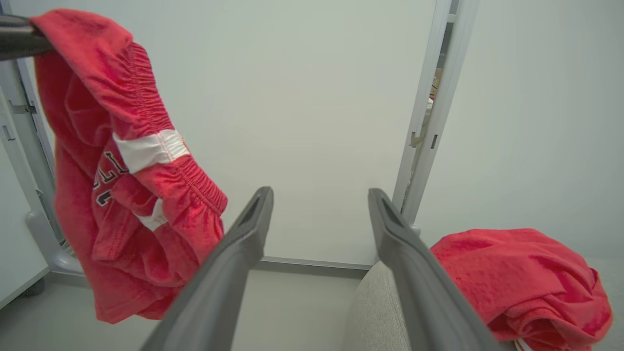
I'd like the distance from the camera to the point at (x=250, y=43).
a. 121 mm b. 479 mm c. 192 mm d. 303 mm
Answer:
b. 479 mm
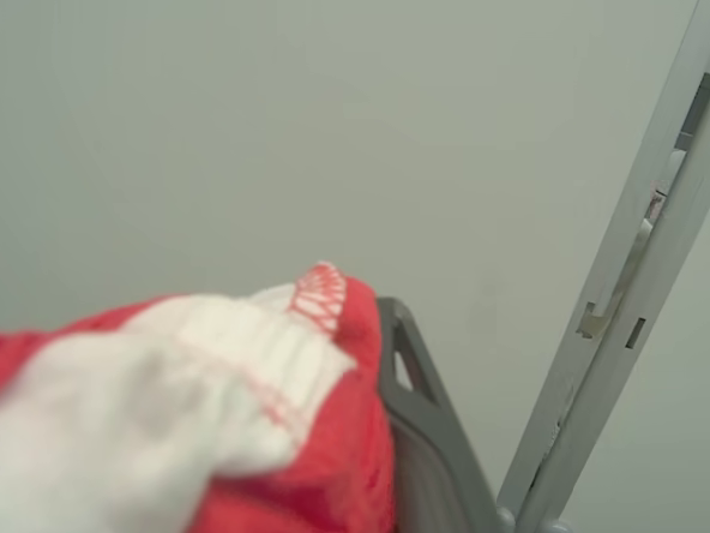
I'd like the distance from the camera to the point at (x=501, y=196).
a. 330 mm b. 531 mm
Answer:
b. 531 mm
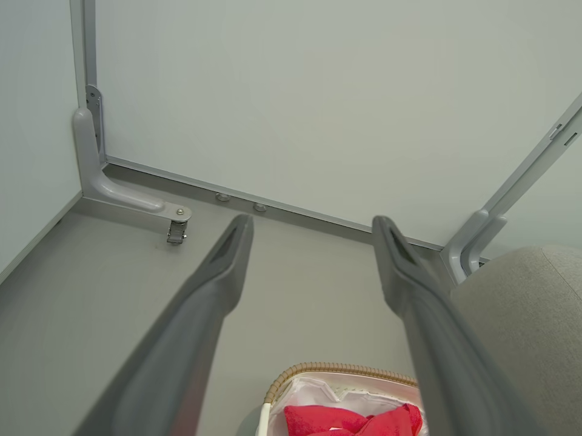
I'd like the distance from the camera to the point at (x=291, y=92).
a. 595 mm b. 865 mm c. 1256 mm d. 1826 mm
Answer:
a. 595 mm
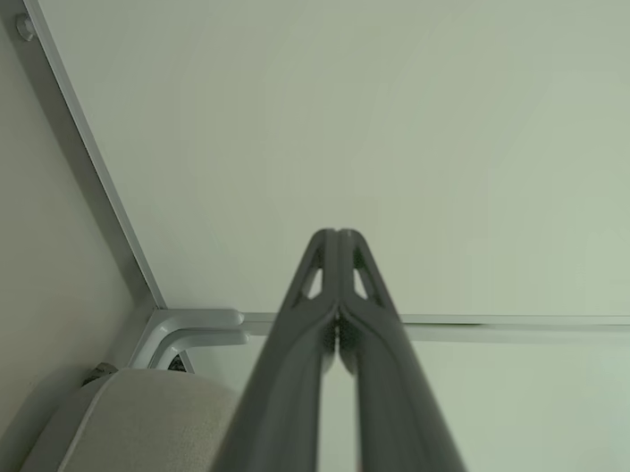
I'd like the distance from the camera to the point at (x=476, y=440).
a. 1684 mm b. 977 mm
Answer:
b. 977 mm
